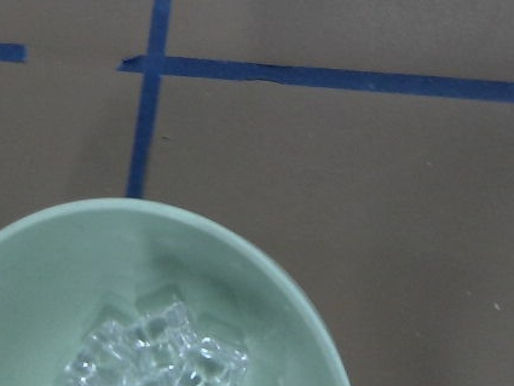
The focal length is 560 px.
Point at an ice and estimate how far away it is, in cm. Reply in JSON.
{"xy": [148, 378], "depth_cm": 20.4}
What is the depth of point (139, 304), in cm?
20.7
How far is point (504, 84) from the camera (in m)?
0.27
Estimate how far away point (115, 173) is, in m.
0.28
